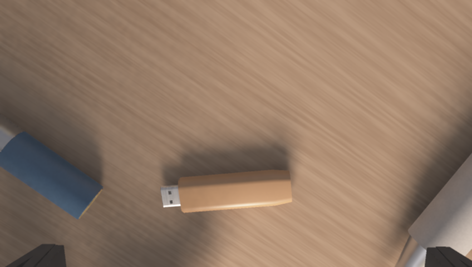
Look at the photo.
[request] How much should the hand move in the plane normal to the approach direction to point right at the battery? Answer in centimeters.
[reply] 7 left, 1 up
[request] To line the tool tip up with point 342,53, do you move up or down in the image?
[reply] up
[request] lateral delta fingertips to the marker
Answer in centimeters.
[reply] 7 right
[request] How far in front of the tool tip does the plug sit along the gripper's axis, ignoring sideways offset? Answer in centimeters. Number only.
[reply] 5
